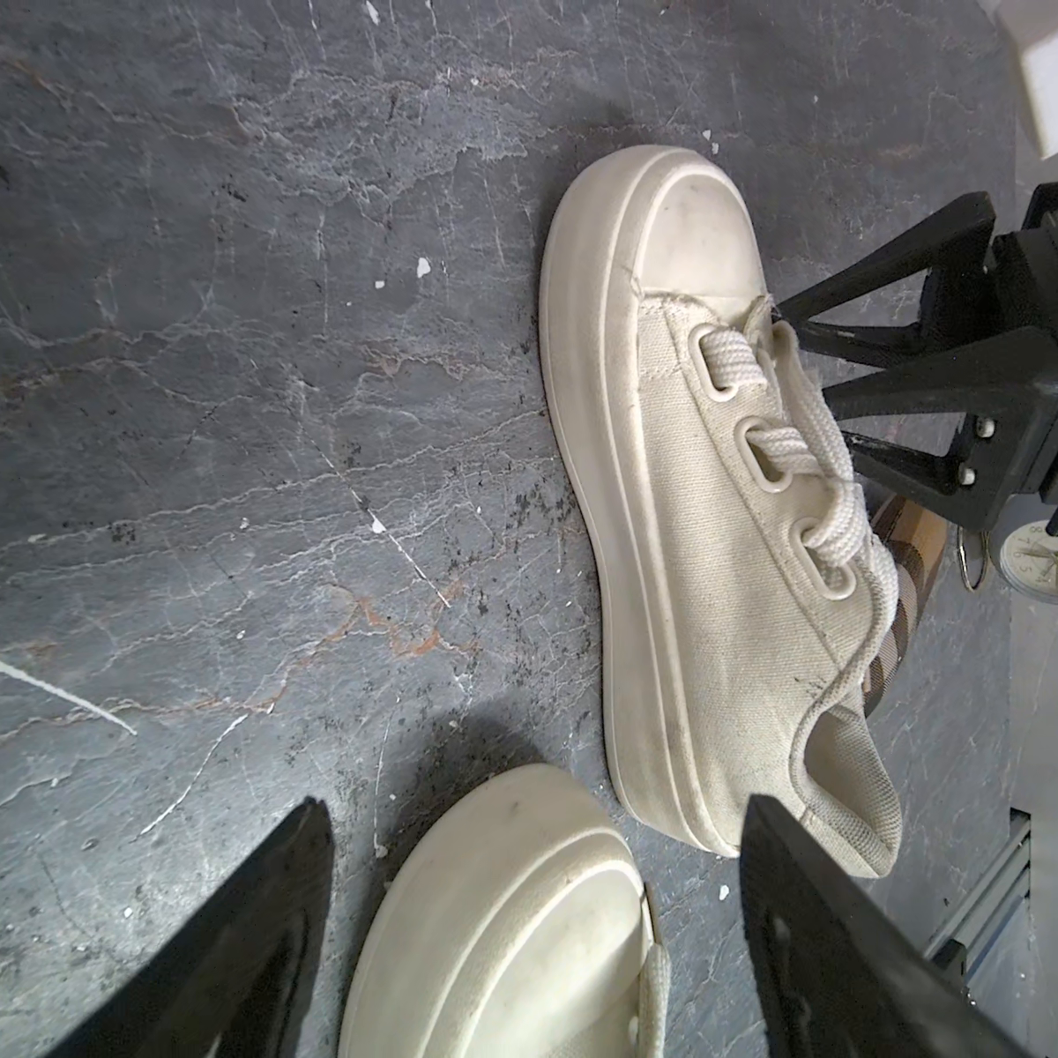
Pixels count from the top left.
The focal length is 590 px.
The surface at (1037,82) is 12.6 centimeters above the tabletop.
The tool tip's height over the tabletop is 9.8 centimeters.
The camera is 17.3 centimeters above the tabletop.
